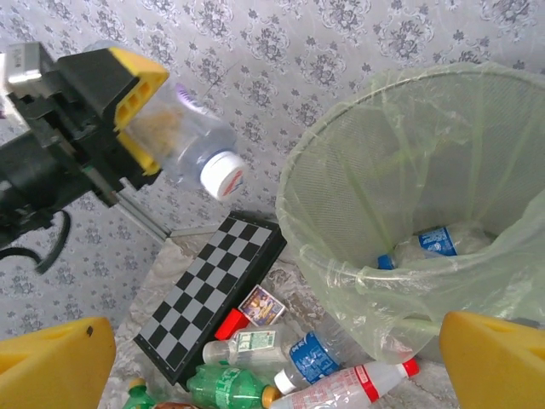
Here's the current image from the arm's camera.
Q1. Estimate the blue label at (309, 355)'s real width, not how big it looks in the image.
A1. 4.7 cm

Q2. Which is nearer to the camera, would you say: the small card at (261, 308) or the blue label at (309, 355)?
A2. the blue label

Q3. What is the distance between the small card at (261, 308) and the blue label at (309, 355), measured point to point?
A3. 16.6 cm

